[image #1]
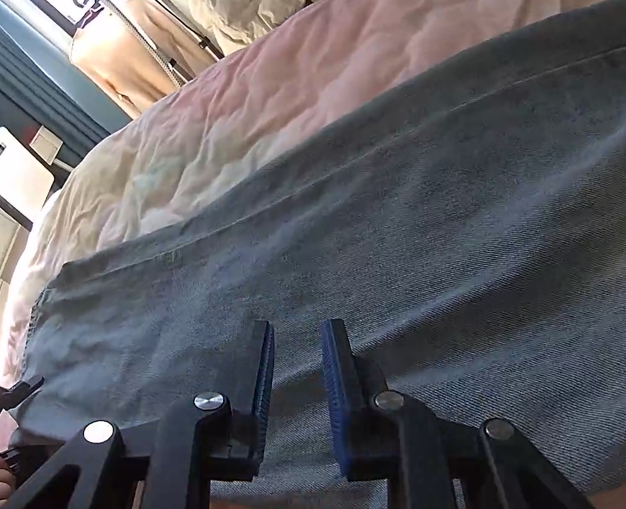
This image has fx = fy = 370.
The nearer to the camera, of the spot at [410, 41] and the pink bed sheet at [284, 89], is the spot at [410, 41].
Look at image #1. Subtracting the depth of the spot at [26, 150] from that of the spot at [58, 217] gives -55 cm.
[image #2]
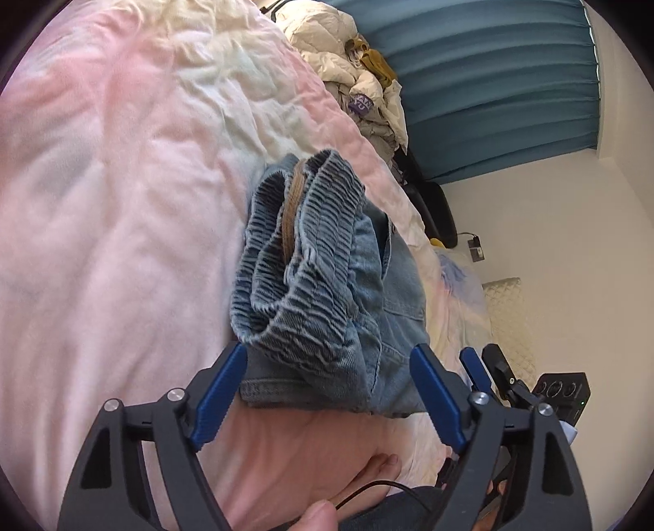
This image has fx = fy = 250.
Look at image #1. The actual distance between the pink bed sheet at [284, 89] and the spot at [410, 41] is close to 14 cm.
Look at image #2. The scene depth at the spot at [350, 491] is 24 cm.
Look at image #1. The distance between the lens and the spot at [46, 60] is 113 cm.
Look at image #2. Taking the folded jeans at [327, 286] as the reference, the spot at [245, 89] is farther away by 7 cm.
